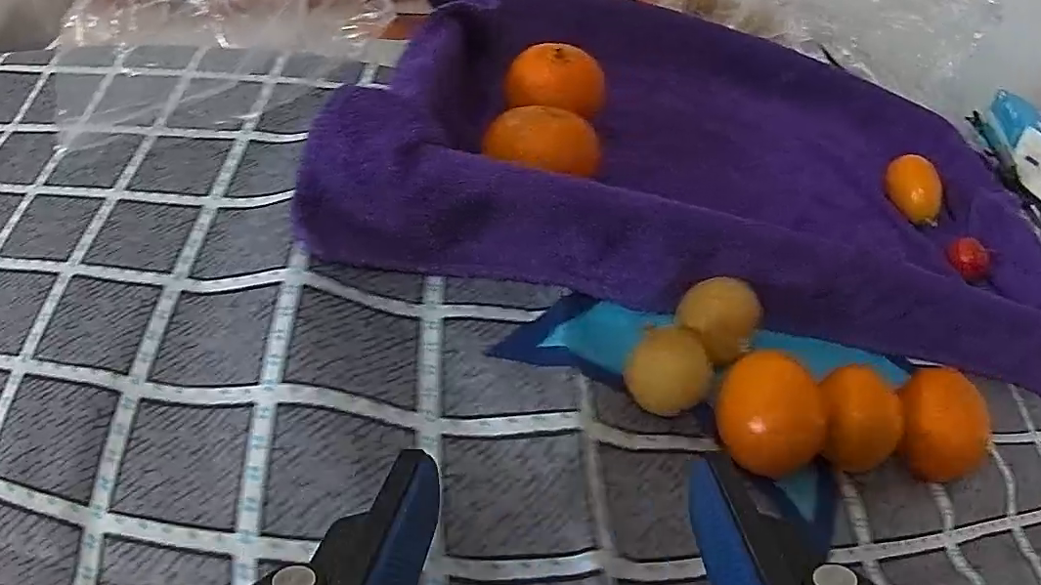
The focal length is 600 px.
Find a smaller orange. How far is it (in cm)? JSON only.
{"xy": [544, 137], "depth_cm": 19.3}
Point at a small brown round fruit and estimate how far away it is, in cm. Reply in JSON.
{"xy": [670, 366], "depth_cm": 16.1}
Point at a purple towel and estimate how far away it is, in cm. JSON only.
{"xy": [746, 159], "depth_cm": 27.6}
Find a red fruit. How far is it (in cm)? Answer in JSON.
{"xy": [974, 261], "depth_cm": 25.5}
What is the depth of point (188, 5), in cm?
22.2
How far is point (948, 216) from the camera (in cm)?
30.6
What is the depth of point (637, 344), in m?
0.17
